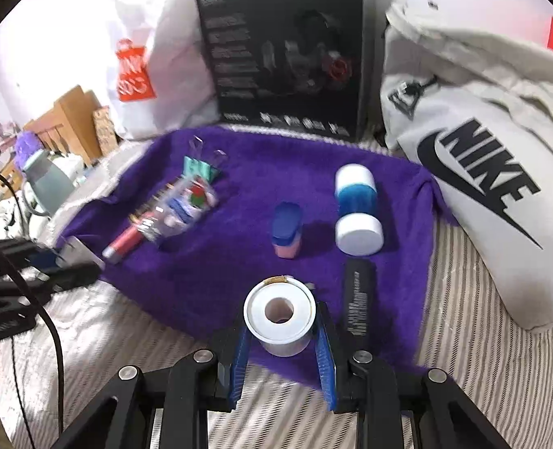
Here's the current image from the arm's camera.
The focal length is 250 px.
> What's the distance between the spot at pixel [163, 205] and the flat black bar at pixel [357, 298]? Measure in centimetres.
18.1cm
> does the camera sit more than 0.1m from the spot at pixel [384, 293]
Yes
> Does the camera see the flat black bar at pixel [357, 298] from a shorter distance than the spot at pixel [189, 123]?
Yes
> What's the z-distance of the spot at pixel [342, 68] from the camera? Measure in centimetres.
23.4cm
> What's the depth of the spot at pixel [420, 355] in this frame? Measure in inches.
5.5in
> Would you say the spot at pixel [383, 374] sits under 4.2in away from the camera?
Yes
